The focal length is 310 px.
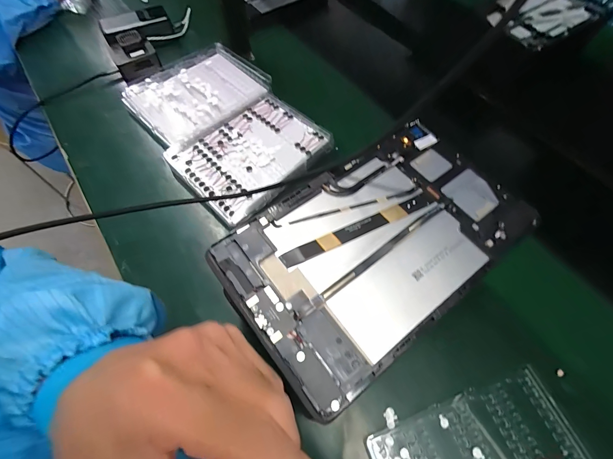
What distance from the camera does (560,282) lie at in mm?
572

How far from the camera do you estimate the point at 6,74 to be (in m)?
0.676

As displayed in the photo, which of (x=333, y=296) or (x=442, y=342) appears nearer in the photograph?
(x=333, y=296)

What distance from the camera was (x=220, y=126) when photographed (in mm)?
516

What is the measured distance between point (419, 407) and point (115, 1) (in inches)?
44.45

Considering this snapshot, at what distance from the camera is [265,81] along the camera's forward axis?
566 mm

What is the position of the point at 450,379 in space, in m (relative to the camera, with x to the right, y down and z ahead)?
(0.163, 0.171, 0.351)

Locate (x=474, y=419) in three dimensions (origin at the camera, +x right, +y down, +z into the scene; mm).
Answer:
(183, 207, 336)

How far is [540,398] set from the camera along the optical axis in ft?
1.142

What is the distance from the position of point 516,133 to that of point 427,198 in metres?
0.451

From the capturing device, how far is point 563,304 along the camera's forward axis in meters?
0.561

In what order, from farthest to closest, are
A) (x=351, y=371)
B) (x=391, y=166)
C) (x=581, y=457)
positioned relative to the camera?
(x=581, y=457), (x=391, y=166), (x=351, y=371)

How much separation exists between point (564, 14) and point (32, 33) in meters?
1.064

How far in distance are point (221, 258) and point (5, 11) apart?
814 millimetres

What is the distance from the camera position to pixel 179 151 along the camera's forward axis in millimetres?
490

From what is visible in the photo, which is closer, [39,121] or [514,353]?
[514,353]

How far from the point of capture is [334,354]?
0.676 ft

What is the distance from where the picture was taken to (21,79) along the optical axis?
2.506 feet

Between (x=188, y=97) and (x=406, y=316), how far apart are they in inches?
20.37

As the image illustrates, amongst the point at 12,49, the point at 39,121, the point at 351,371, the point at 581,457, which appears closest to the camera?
the point at 351,371

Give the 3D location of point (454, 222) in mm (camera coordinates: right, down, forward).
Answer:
(124, -6, 259)

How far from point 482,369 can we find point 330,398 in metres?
0.252

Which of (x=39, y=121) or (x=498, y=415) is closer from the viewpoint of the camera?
(x=498, y=415)
